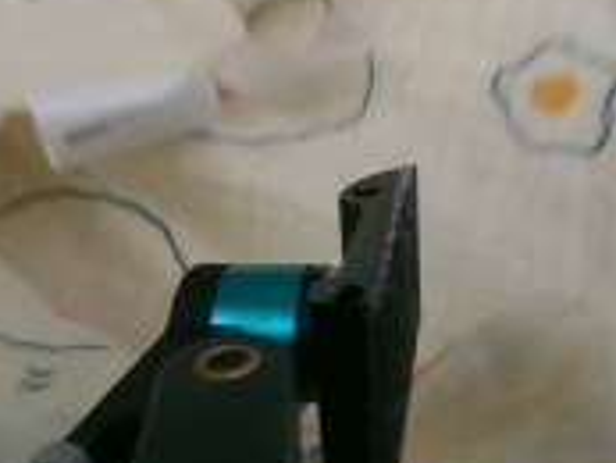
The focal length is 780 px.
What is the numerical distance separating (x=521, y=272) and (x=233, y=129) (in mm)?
72

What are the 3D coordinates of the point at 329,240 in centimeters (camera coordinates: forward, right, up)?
(16.3, 0.5, -0.2)

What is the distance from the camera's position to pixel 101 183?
0.579ft

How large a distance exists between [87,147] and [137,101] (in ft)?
0.046

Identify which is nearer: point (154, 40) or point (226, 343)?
point (226, 343)

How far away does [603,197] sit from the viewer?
0.157 metres

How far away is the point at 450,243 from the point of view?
0.161 m

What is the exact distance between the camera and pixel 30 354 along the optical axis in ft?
0.483

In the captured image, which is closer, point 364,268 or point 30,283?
point 364,268

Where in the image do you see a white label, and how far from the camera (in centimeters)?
[126, 112], 17.3 centimeters

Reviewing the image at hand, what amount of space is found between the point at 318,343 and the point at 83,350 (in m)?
0.084

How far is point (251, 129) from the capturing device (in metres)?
0.179

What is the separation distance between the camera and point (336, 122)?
18.1 cm

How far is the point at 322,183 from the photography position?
17.1 centimetres

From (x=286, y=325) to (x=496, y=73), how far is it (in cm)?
12.0

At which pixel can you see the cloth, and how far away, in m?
[493, 97], 0.175 m

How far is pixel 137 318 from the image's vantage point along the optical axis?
15.6cm

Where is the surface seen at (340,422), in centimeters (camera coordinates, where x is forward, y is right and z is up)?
(7.4, 0.3, -1.8)

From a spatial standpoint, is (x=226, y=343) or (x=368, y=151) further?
(x=368, y=151)
